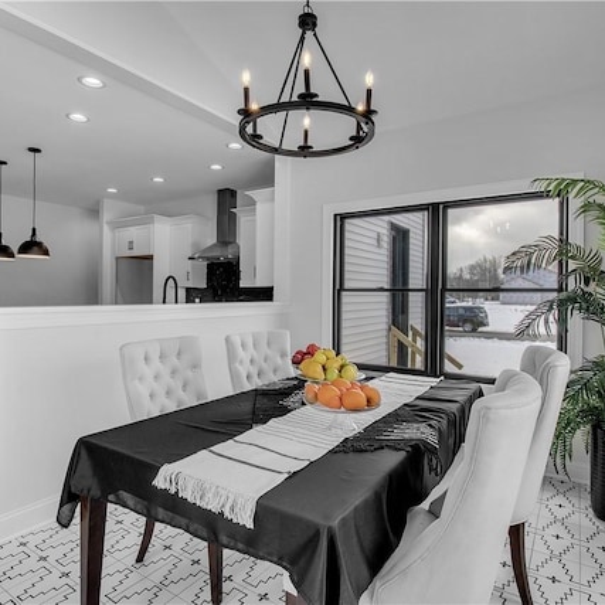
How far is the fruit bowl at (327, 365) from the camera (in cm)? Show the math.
Endpoints: (292, 355), (362, 377)
True size ≈ 31.7 cm
Size in pixels = √((362 − 292)² + (377 − 355)²) = 73 px
Focal length ≈ 460 px
Depth = focal length × true size / size in pixels = 460 × 31.7 / 73 = 199.8 cm
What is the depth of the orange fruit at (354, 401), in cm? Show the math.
Endpoints: (340, 400), (367, 400)
True size ≈ 9.2 cm
Size in pixels = 367 − 340 = 27 px
Depth = focal length × true size / size in pixels = 460 × 9.2 / 27 = 156.7 cm
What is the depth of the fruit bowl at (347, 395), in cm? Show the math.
Endpoints: (303, 391), (381, 398)
True size ≈ 28.0 cm
Size in pixels = √((381 − 303)² + (398 − 391)²) = 78 px
Depth = focal length × true size / size in pixels = 460 × 28.0 / 78 = 165.1 cm
